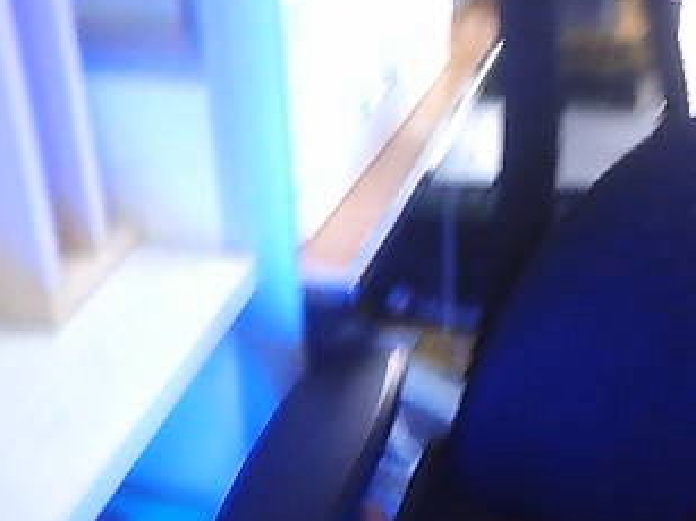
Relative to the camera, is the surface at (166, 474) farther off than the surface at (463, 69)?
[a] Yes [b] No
b
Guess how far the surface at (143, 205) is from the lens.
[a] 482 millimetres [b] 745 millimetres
b
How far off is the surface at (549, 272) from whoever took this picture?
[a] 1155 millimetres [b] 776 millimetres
b
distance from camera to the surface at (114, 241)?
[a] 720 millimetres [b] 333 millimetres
a
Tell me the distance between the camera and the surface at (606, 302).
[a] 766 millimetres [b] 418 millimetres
a
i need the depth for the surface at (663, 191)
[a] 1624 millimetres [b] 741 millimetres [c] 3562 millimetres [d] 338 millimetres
b
